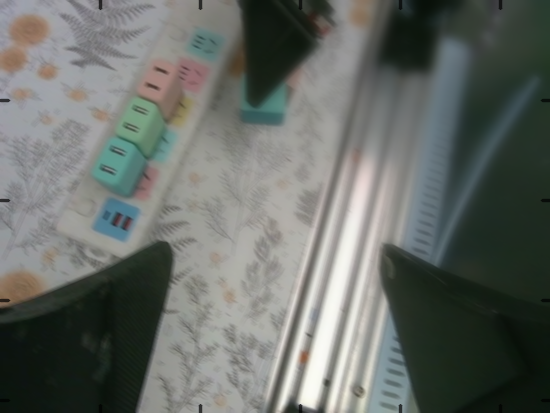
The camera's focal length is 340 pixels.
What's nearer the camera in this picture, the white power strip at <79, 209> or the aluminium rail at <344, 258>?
the white power strip

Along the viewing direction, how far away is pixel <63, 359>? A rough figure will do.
about 3 in

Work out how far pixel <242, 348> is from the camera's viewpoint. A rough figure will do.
about 13 in

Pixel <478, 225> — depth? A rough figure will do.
about 16 in

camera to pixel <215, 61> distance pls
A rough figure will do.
about 14 in

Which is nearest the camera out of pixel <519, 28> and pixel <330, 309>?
pixel <330, 309>

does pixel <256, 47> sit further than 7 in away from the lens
yes

